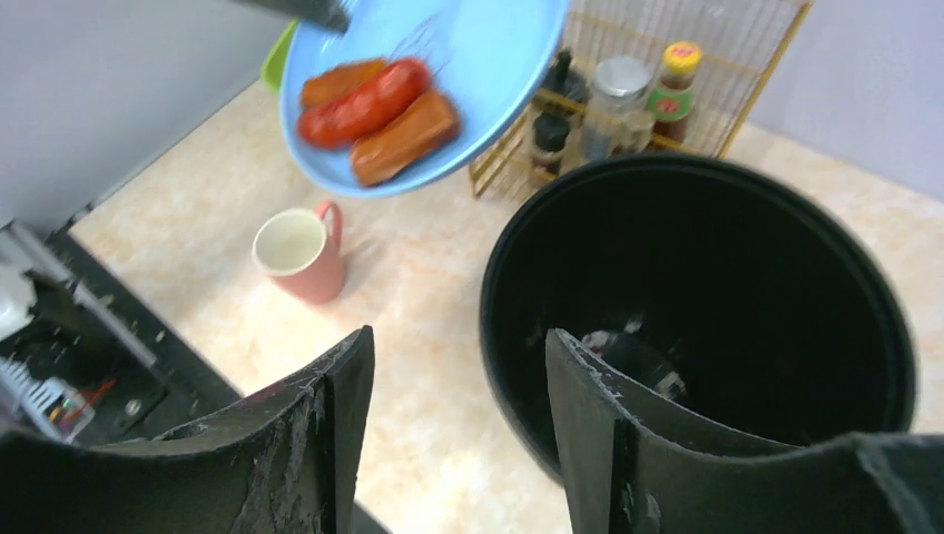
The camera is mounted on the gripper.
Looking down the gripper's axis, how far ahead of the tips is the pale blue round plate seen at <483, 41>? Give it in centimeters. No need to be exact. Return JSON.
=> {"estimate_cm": 19}
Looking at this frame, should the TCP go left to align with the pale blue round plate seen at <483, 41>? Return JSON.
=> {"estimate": false}
